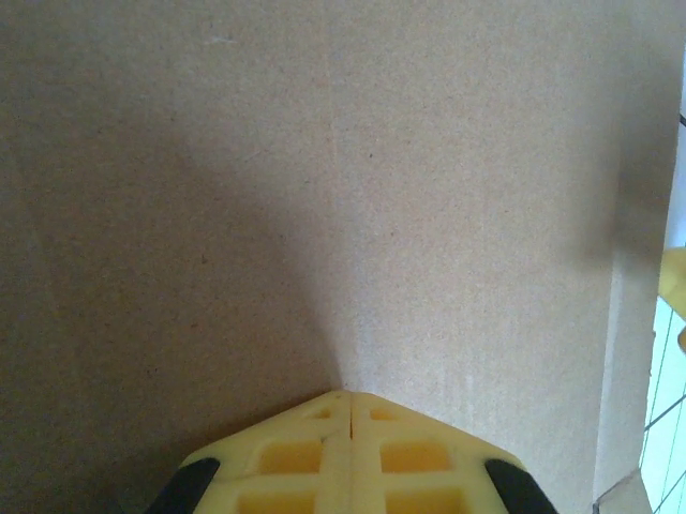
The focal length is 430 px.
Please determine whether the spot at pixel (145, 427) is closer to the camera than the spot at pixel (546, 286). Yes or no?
Yes.
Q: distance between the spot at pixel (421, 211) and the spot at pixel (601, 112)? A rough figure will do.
11 centimeters.
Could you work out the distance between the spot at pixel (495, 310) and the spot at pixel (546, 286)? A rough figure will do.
3 centimeters.
